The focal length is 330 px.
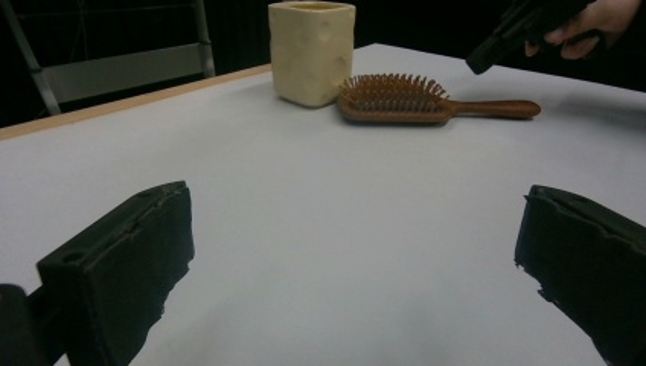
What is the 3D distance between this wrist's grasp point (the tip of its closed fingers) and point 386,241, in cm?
11.3

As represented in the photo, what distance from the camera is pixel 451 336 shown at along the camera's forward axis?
163 millimetres

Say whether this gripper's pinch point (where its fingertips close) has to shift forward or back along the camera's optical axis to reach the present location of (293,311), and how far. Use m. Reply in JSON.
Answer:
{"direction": "forward", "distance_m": 0.060}

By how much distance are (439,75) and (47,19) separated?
6.027 ft

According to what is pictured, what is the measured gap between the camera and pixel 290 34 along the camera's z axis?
369mm

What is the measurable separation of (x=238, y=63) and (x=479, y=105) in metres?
2.35

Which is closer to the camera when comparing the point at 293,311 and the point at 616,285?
the point at 616,285

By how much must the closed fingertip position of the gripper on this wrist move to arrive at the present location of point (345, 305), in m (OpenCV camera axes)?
(0.002, 0.058, 0.063)

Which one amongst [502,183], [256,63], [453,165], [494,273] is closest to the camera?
[494,273]

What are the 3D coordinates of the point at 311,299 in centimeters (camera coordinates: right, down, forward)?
(-0.6, 6.3, 17.9)

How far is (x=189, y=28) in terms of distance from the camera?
194.1 centimetres

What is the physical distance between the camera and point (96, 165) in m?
0.29

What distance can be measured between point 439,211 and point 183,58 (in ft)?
6.00

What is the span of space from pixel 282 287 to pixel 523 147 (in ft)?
0.94

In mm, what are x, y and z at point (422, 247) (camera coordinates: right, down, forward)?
(65, 42, 214)

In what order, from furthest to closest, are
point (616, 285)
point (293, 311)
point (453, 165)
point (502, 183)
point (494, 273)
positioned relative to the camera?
1. point (453, 165)
2. point (502, 183)
3. point (494, 273)
4. point (293, 311)
5. point (616, 285)

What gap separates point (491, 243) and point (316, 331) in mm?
132

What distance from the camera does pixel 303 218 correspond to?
0.772ft

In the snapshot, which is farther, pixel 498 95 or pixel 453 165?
pixel 498 95

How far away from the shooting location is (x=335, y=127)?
1.201ft

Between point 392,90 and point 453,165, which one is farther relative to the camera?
point 392,90

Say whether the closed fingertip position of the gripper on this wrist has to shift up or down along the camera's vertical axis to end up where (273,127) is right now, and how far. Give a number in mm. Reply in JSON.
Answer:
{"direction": "up", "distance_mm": 69}

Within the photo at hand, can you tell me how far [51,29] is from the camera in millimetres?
1529

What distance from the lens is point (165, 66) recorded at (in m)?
1.69

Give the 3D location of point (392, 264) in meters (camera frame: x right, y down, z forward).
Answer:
(0.042, 0.049, 0.202)

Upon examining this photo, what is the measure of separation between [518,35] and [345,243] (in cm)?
31.6

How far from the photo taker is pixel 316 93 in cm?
39.2
